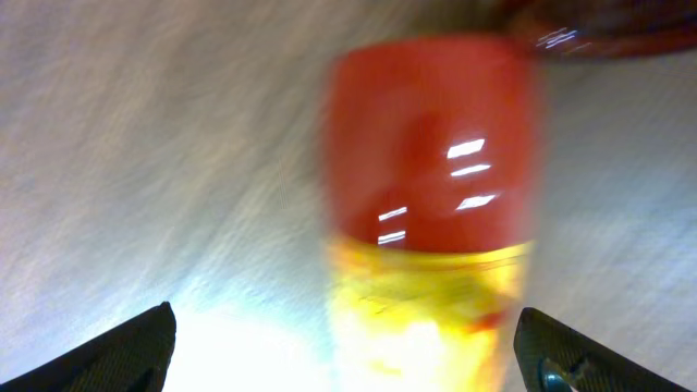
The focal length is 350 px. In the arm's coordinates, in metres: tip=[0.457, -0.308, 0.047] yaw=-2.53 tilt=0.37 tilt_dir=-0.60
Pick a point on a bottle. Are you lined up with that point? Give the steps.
Bottle: pixel (400, 83)
Going straight down, the gripper lands at: (361, 271)
Offset right in the picture ~ 0.015 m
Offset up in the picture ~ 0.072 m
Picture right, in the arm's axes = (cos(yaw), sin(yaw)) = (cos(-2.53), sin(-2.53)) = (-0.819, -0.574)
Picture up, in the arm's axes = (-sin(yaw), cos(yaw)) = (0.574, -0.819)
Move = offset right * picture right + offset up * picture up = 0.015 * (-0.819, -0.574) + 0.072 * (0.574, -0.819) = (0.029, -0.068) m
New position = tip + move = (0.457, -0.308) + (0.029, -0.068) = (0.486, -0.376) m
Distance to move = sqrt(0.029**2 + (-0.068)**2) = 0.074 m
Lined up (within 0.02 m)? 0.074 >= 0.02, so no
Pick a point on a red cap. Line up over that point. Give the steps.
Red cap: pixel (465, 86)
Going straight down, the gripper lands at: (361, 271)
Offset right in the picture ~ 0.037 m
Offset up in the picture ~ 0.070 m
Picture right, in the arm's axes = (cos(yaw), sin(yaw)) = (cos(-2.53), sin(-2.53)) = (-0.819, -0.574)
Picture up, in the arm's axes = (-sin(yaw), cos(yaw)) = (0.574, -0.819)
Move = offset right * picture right + offset up * picture up = 0.037 * (-0.819, -0.574) + 0.070 * (0.574, -0.819) = (0.010, -0.079) m
New position = tip + move = (0.457, -0.308) + (0.010, -0.079) = (0.467, -0.387) m
Distance to move = sqrt(0.010**2 + (-0.079)**2) = 0.080 m
Lined up before moving (within 0.02 m)? 0.080 >= 0.02, so no
